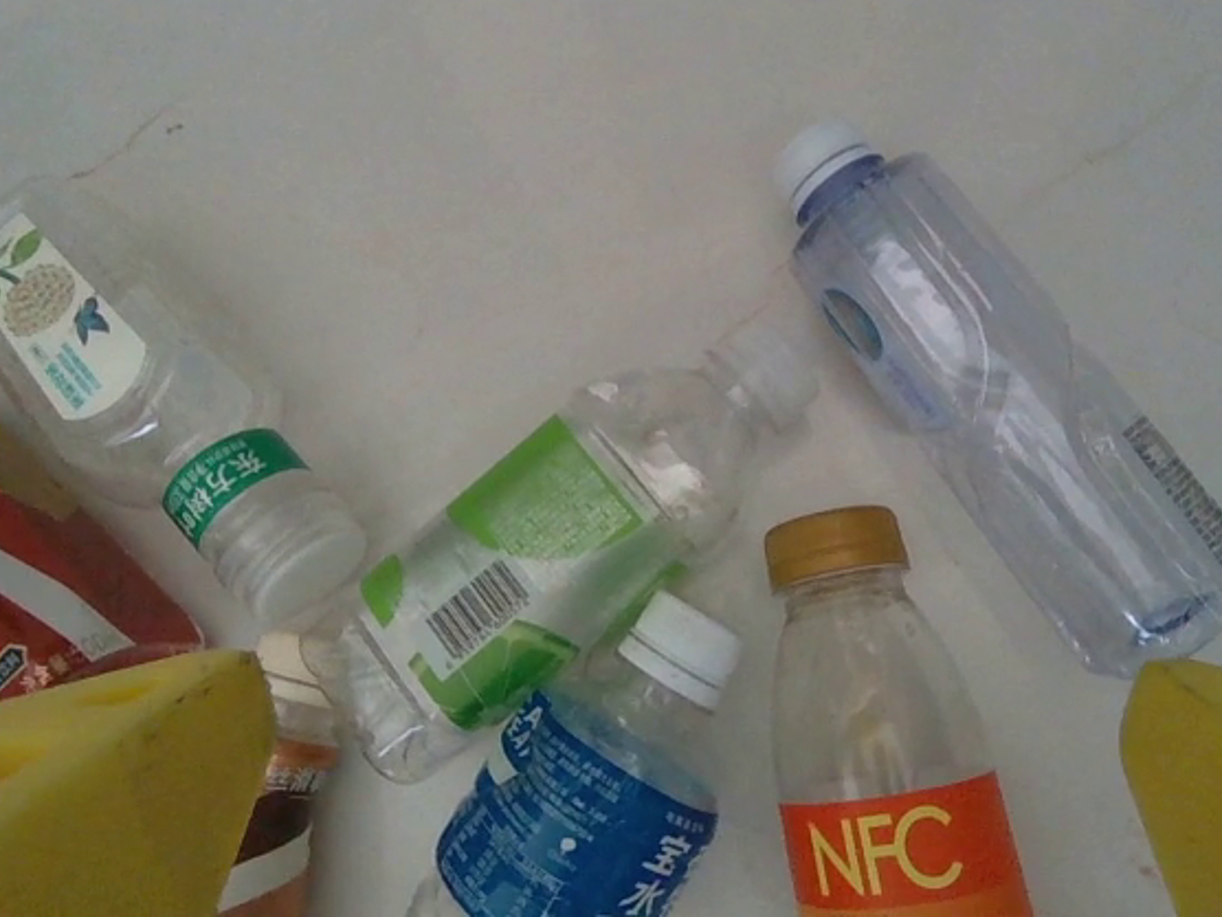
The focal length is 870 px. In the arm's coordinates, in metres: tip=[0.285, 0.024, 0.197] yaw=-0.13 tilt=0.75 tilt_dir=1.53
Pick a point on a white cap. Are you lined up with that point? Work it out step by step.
White cap: pixel (680, 647)
Where the gripper would land if lowered straight down: (740, 660)
Error right in the image ≈ -0.016 m
Error up in the image ≈ 0.004 m
Image right, in the arm's axes = (cos(yaw), sin(yaw)) = (cos(-0.13), sin(-0.13)) = (0.992, -0.130)
Image up, in the arm's axes = (-sin(yaw), cos(yaw)) = (0.130, 0.992)
Move = error right × image right + error up × image up = -0.016 × (0.992, -0.130) + 0.004 × (0.130, 0.992) = (-0.015, 0.006) m
Target = tip + move = (0.285, 0.024) + (-0.015, 0.006) = (0.270, 0.030) m
Distance to move = √((-0.015)² + 0.006²) = 0.016 m
Lined up (within 0.02 m)? 0.016 < 0.02, so yes
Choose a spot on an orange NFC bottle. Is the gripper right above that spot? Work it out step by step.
Orange NFC bottle: pixel (895, 823)
Where the gripper would land if lowered straight down: (740, 660)
Error right in the image ≈ 0.037 m
Error up in the image ≈ -0.036 m
Image right, in the arm's axes = (cos(yaw), sin(yaw)) = (cos(-0.13), sin(-0.13)) = (0.992, -0.130)
Image up, in the arm's axes = (-sin(yaw), cos(yaw)) = (0.130, 0.992)
Move = error right × image right + error up × image up = 0.037 × (0.992, -0.130) + (-0.036) × (0.130, 0.992) = (0.032, -0.041) m
Target = tip + move = (0.285, 0.024) + (0.032, -0.041) = (0.317, -0.017) m
Distance to move = √(0.032² + (-0.041)²) = 0.052 m
Lined up (within 0.02 m)? 0.052 ≥ 0.02, so no
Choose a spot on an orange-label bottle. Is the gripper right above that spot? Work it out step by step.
Orange-label bottle: pixel (930, 852)
Where the gripper would land if lowered straight down: (740, 660)
Error right in the image ≈ 0.045 m
Error up in the image ≈ -0.042 m
Image right, in the arm's axes = (cos(yaw), sin(yaw)) = (cos(-0.13), sin(-0.13)) = (0.992, -0.130)
Image up, in the arm's axes = (-sin(yaw), cos(yaw)) = (0.130, 0.992)
Move = error right × image right + error up × image up = 0.045 × (0.992, -0.130) + (-0.042) × (0.130, 0.992) = (0.039, -0.048) m
Target = tip + move = (0.285, 0.024) + (0.039, -0.048) = (0.324, -0.024) m
Distance to move = √(0.039² + (-0.048)²) = 0.062 m
Lined up (within 0.02 m)? 0.062 ≥ 0.02, so no
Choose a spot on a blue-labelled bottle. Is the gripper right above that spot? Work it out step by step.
Blue-labelled bottle: pixel (1135, 564)
Where the gripper would land if lowered straight down: (740, 660)
Error right in the image ≈ 0.102 m
Error up in the image ≈ 0.024 m
Image right, in the arm's axes = (cos(yaw), sin(yaw)) = (cos(-0.13), sin(-0.13)) = (0.992, -0.130)
Image up, in the arm's axes = (-sin(yaw), cos(yaw)) = (0.130, 0.992)
Move = error right × image right + error up × image up = 0.102 × (0.992, -0.130) + 0.024 × (0.130, 0.992) = (0.104, 0.011) m
Target = tip + move = (0.285, 0.024) + (0.104, 0.011) = (0.389, 0.035) m
Distance to move = √(0.104² + 0.011²) = 0.105 m
Lined up (within 0.02 m)? 0.105 ≥ 0.02, so no
